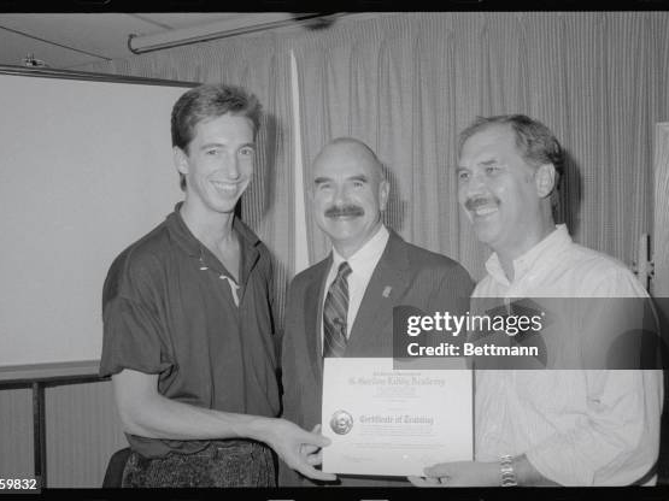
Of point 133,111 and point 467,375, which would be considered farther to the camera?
point 133,111

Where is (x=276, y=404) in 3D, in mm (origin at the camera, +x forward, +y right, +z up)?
(1567, -167, -444)

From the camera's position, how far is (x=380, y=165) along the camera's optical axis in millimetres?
1598

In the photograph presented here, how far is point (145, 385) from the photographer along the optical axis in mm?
1481

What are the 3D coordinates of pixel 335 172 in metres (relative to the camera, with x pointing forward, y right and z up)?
(1.57, 0.00, 0.22)

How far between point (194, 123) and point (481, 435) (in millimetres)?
1180

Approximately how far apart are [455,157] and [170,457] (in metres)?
1.18

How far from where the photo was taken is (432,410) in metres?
1.44

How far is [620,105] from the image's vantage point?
1661mm

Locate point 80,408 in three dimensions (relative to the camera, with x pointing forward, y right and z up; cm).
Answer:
(170, -80, -50)

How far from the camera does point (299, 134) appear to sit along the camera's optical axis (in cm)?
170

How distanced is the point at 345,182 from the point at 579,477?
3.30ft

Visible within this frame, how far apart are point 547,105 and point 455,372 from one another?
83 cm

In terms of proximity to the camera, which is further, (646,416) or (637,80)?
(637,80)

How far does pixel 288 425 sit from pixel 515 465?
2.02 ft

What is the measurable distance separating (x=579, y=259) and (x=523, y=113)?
17.8 inches

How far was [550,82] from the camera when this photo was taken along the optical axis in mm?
1642

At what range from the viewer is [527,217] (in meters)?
1.48

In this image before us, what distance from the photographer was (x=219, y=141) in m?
1.56

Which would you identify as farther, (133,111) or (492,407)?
(133,111)

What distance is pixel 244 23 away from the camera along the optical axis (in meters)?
1.77
